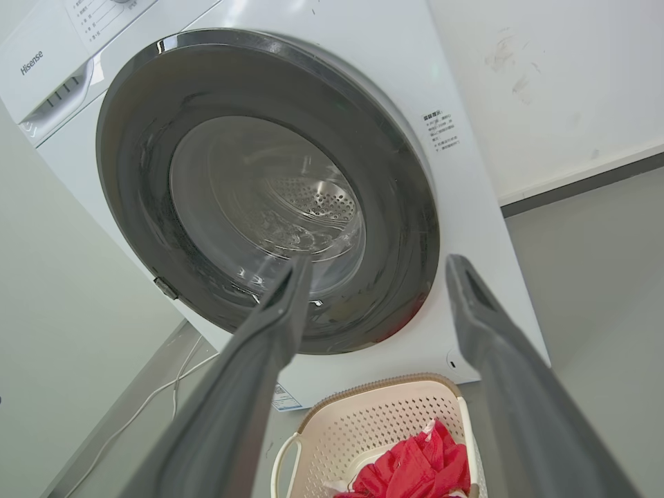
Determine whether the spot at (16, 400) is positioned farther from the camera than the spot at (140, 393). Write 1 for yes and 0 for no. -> 0
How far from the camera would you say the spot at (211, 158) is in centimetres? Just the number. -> 52.8
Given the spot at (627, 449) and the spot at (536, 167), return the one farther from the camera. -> spot at (536, 167)
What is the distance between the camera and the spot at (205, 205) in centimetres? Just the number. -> 58.4
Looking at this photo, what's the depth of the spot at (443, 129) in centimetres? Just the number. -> 39.4
